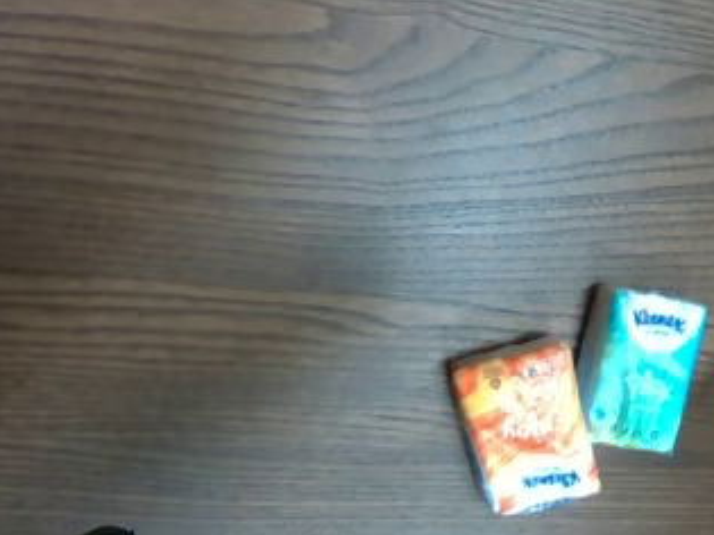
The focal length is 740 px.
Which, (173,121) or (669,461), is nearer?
(173,121)

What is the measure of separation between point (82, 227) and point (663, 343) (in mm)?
253

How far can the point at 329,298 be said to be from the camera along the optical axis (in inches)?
13.27

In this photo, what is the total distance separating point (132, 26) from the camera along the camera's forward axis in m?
0.32

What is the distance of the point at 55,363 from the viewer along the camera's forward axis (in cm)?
33.3

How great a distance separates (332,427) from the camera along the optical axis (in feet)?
1.12

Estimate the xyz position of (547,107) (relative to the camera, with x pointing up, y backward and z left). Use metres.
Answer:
(0.074, -0.335, -0.088)

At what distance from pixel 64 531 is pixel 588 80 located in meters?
0.31

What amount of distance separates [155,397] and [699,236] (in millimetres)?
265

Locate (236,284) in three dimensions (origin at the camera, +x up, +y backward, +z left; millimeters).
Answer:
(-8, -334, 50)

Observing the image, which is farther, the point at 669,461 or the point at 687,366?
the point at 669,461

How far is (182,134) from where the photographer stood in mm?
328

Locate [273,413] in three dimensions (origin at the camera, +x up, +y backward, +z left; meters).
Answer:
(-0.066, -0.340, 0.036)

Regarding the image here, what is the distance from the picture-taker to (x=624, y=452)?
35.3 cm

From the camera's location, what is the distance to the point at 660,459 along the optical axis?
0.35 metres

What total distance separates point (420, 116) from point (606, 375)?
14.3cm

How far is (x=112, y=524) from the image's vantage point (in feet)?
1.12

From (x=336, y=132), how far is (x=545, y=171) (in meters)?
0.10

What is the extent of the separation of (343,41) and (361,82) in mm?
18

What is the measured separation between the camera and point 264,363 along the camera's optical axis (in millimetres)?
338
